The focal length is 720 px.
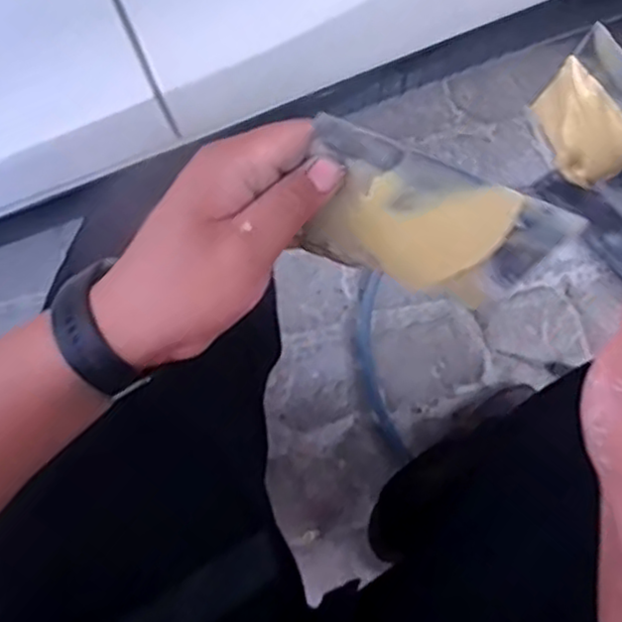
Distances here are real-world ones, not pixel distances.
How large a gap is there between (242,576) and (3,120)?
403 mm

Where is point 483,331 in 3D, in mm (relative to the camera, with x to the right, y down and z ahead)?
(237, 28, 969)

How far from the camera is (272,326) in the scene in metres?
0.605

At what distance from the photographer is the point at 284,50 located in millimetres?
632

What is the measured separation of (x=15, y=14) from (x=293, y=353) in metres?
0.566

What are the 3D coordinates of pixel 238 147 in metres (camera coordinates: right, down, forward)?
(-0.033, -0.077, 0.334)

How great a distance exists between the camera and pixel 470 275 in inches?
14.47

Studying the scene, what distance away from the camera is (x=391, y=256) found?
14.74 inches

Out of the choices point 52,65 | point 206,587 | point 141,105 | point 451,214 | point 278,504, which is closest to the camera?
point 451,214

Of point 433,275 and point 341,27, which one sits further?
point 341,27

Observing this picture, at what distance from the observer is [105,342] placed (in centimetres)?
34.4

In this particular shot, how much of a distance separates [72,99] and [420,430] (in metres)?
0.579

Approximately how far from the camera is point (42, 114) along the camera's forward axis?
608 mm

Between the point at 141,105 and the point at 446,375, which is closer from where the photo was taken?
the point at 141,105

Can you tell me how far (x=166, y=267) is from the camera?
0.328 metres

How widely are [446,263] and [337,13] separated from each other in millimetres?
348

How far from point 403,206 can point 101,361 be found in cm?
16.1

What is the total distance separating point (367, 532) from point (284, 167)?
2.132ft

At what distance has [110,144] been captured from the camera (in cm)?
65.8

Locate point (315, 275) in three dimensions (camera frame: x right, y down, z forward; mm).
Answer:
(9, -52, 1011)

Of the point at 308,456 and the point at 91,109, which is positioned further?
the point at 308,456

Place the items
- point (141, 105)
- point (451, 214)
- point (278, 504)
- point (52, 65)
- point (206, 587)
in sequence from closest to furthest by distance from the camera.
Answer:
1. point (451, 214)
2. point (206, 587)
3. point (52, 65)
4. point (141, 105)
5. point (278, 504)

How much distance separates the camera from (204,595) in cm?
49.2
